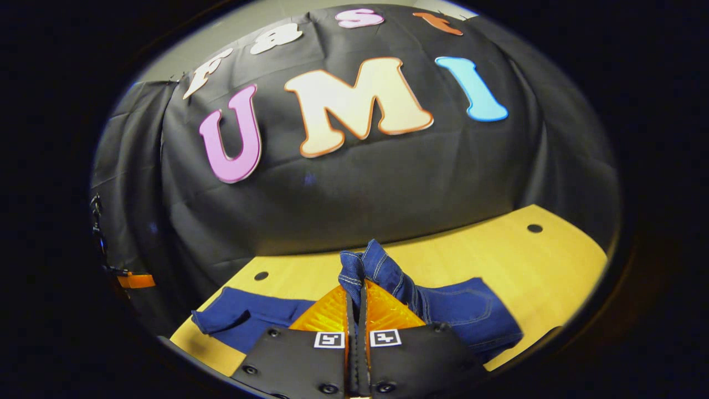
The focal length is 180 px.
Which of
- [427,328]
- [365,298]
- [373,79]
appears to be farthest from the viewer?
[373,79]

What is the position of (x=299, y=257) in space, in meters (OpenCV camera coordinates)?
(-0.185, 0.203, 0.544)

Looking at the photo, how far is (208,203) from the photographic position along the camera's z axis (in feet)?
1.70

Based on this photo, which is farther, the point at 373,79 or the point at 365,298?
the point at 373,79

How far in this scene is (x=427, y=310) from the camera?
0.22 m

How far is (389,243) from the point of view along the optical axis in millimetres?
518

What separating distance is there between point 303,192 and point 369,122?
0.904 ft

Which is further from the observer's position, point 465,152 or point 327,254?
point 327,254

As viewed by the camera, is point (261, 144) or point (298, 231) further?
point (298, 231)

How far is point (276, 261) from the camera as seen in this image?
544mm

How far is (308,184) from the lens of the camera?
46.3 centimetres

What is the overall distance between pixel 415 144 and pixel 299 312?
0.51m

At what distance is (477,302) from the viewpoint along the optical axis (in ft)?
0.65

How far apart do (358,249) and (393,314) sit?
44.9 cm

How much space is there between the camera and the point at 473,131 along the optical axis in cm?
38.1

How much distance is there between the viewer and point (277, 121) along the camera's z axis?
0.42 metres

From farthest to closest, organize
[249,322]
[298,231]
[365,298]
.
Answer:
[298,231], [249,322], [365,298]

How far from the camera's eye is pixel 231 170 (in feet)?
1.51

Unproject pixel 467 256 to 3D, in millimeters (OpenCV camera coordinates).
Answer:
(276, 146, 354)

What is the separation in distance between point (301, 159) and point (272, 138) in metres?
0.12

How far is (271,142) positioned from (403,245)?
1.652 ft

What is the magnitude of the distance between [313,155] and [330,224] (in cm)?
21.9

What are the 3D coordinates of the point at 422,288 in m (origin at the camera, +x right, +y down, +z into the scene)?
(0.138, 0.196, 0.307)
